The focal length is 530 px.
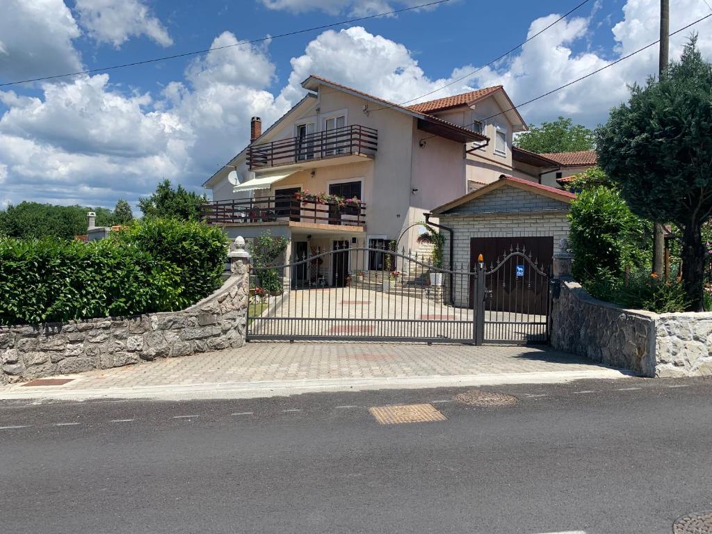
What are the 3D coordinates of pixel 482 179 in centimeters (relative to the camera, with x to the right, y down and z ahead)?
(667, -461, 2778)

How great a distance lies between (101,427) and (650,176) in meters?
8.33

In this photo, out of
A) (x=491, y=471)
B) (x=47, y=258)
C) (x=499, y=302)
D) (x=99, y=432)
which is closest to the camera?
(x=491, y=471)

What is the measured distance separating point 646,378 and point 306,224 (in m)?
16.8

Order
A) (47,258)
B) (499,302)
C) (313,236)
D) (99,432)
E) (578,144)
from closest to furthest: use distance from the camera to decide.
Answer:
1. (99,432)
2. (47,258)
3. (499,302)
4. (313,236)
5. (578,144)

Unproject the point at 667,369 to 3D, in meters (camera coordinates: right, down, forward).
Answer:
(4.53, 1.49, 7.64)

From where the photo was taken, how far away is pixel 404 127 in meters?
24.2

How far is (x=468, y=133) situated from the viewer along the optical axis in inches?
947

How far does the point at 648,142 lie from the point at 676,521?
6317 mm

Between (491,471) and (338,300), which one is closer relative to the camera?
(491,471)

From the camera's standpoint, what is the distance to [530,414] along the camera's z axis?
5895mm

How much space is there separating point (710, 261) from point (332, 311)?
9403 millimetres

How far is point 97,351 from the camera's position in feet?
27.7

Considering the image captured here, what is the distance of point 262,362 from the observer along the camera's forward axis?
29.1ft

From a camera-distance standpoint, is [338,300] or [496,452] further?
[338,300]

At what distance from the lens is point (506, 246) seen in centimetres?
1697

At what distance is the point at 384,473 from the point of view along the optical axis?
14.0 ft

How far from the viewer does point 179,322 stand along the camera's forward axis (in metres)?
9.43

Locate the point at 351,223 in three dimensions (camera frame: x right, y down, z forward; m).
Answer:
(-0.22, -2.10, 25.34)

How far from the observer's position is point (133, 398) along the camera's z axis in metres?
6.76

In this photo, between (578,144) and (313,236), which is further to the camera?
(578,144)

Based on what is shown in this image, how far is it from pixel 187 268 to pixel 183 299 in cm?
58

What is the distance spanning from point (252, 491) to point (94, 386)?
14.6 ft
